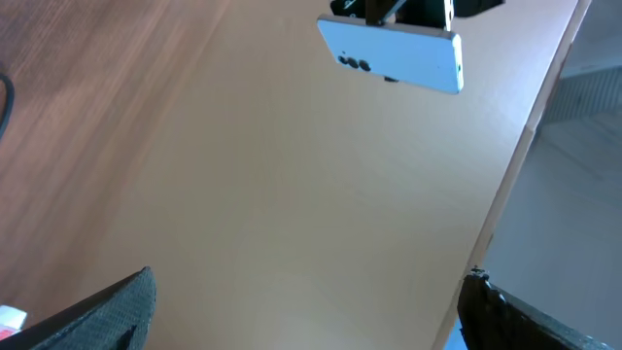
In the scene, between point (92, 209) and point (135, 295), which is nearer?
point (135, 295)

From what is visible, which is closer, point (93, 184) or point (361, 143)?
point (93, 184)

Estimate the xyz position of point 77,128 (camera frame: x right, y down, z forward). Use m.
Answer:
(-0.233, -0.046, 0.315)

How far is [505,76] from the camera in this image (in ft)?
2.562

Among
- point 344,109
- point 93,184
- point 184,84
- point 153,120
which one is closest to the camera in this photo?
point 93,184

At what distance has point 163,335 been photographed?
57.7 cm

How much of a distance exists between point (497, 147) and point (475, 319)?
0.805 meters

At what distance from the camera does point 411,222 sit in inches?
27.65

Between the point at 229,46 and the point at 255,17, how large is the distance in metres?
0.081

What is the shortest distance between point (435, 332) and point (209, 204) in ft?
1.887

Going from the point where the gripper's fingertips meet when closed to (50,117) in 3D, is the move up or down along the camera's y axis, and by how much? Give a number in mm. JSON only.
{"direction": "up", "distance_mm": 83}

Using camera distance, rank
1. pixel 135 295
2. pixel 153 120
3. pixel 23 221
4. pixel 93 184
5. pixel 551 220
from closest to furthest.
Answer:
pixel 135 295, pixel 23 221, pixel 93 184, pixel 153 120, pixel 551 220

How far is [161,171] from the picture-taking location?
58.5cm

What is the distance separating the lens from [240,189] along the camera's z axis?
2.023ft

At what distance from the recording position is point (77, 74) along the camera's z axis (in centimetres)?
27.4

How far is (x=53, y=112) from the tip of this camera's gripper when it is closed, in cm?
29.2

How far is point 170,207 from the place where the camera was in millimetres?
586

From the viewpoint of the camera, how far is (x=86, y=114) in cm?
32.0

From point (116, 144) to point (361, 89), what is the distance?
477 millimetres

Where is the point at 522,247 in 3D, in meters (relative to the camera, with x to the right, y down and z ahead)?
(1.446, 0.493, 2.107)

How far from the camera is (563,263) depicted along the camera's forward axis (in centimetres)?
215.9

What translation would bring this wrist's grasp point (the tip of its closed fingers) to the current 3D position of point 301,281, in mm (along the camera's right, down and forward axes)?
(-12, 182, 543)

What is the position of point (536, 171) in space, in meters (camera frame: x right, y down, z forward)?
(1.606, -0.018, 2.191)

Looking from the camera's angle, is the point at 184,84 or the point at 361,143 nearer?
the point at 184,84

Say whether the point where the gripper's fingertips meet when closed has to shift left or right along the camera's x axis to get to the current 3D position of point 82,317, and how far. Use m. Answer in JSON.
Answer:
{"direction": "left", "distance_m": 0.047}

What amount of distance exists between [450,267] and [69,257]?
2.414ft

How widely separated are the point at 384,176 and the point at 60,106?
0.570 m
